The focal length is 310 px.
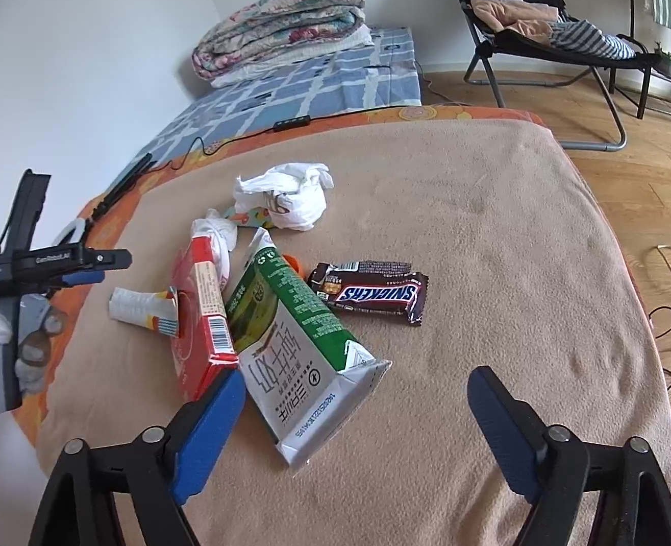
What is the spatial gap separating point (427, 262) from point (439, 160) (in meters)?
0.15

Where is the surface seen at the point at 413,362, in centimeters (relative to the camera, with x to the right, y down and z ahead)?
(5.0, 5.9, 19.5)

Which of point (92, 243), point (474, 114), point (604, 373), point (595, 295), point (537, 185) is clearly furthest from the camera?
point (92, 243)

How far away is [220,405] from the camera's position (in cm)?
9.0

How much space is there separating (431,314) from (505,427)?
0.469 ft

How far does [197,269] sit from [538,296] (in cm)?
25.9

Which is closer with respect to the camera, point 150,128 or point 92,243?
point 92,243

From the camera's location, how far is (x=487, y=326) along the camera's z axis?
196 millimetres

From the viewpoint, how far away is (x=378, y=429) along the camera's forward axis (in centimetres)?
17.3

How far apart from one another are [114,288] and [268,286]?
307mm

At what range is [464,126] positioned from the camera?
345 mm

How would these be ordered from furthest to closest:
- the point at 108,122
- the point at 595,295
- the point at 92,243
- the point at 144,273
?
the point at 108,122 > the point at 92,243 > the point at 144,273 > the point at 595,295

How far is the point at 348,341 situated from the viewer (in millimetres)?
163

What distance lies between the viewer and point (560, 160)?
283mm

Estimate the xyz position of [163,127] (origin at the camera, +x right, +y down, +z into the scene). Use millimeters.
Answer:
(-704, -587, 1038)

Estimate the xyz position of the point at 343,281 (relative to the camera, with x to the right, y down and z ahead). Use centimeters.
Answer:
(0.6, 0.6, 23.3)

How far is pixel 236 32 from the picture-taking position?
0.90m

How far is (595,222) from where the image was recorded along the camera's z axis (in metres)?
0.22

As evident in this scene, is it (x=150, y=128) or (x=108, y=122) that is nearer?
(x=108, y=122)

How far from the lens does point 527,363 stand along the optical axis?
0.561 feet

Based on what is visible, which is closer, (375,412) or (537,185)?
(375,412)

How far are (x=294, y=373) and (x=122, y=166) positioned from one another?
1104 millimetres

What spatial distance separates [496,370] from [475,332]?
0.101 ft
